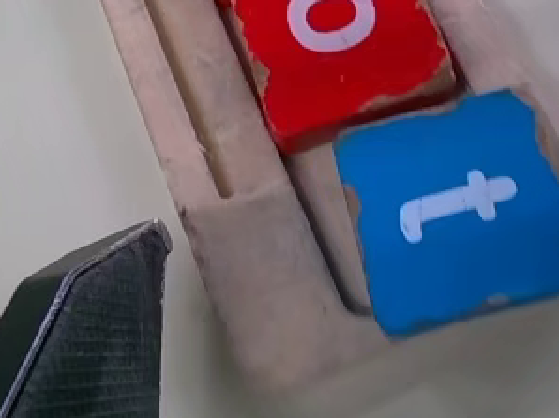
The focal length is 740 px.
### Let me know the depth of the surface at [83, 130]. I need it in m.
roughly 0.122 m

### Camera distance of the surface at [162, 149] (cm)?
roughly 11.6 cm

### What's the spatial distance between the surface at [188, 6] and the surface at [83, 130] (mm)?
roughly 27 mm

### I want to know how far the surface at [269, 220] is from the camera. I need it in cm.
roughly 11.0 cm

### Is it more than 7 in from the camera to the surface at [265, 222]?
nope

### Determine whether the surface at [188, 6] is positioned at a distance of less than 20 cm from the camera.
yep

